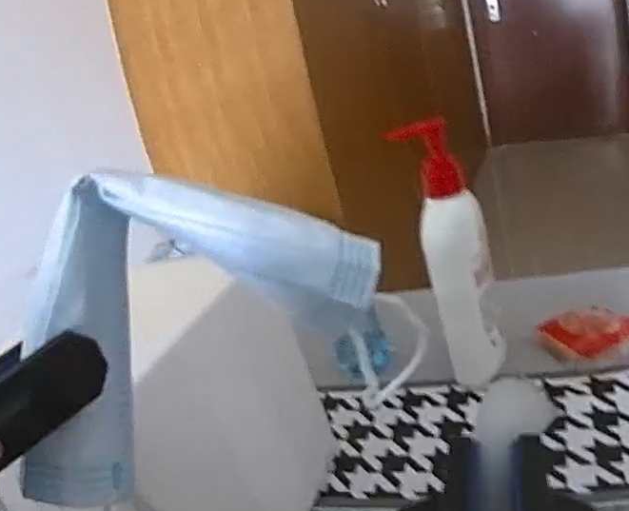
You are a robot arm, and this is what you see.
How much farther from the viewer is pixel (496, 95) than the translucent white strip at pixel (504, 418)? Use a full sentence. With the translucent white strip at pixel (504, 418) set to zero depth, pixel (496, 95) sits at 3.50 metres.
What's the z-distance of pixel (464, 88) from the camera? Use a full sentence. Pixel (464, 88) appears at a camera distance of 3.22 metres.
How far away from the viewer does pixel (334, 506) sit? Use a full sentence. From the viewpoint of this photo, pixel (334, 506) is 0.36 metres away.
How far does the camera sit from pixel (431, 375)? Use a full sentence. The distance from the camera to pixel (431, 375) is 0.45 metres.
From this vantage point, how far off is pixel (120, 39)? Use a full sentence. The z-distance from the camera to pixel (120, 39) is 1.59 metres.
What's the distance from my viewpoint to pixel (34, 205)? Use a full sentence. The estimated depth of pixel (34, 205) from the camera is 1.33 metres.
Camera-to-pixel (394, 180) range? Use a full sentence. The scene depth at pixel (394, 180) is 1.98 metres.
